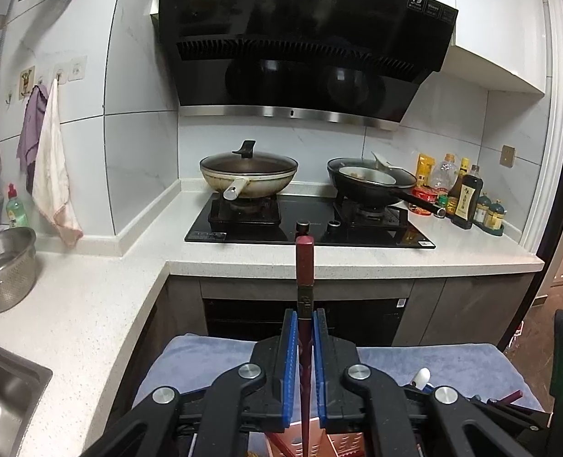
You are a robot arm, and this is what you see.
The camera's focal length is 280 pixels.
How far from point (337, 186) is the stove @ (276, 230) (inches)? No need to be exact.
Looks like 11 inches.

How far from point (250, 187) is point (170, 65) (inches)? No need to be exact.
Looks like 22 inches.

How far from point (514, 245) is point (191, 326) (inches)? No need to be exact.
Looks like 50 inches.

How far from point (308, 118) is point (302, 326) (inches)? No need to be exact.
Looks like 41 inches.

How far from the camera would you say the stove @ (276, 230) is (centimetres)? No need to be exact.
I'd say 85 centimetres.

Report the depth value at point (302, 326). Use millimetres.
Approximately 116 millimetres.

